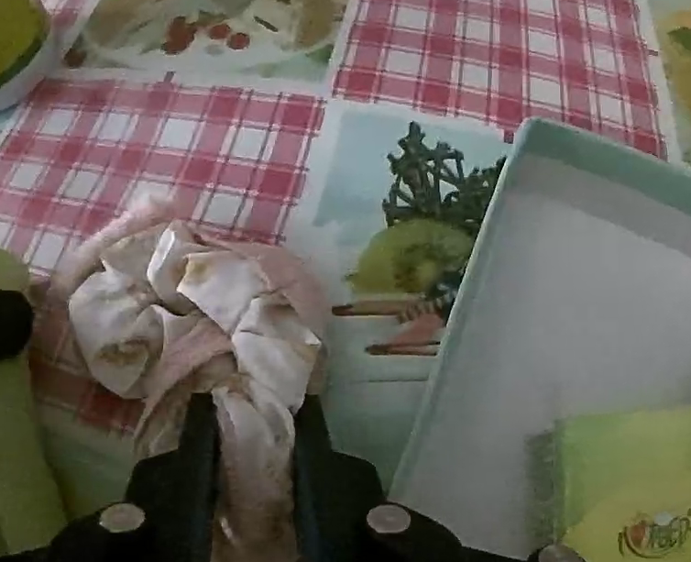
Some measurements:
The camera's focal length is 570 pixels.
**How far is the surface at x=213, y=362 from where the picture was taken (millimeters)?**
Around 125 mm.

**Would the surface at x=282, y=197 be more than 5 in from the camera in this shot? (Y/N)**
Y.

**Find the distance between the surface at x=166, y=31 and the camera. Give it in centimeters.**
Around 20.4 cm.

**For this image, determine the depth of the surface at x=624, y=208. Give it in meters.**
Around 0.156 m.

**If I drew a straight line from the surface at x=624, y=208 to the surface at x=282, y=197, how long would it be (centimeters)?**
Around 10.6 cm.

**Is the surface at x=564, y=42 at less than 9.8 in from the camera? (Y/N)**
Y.

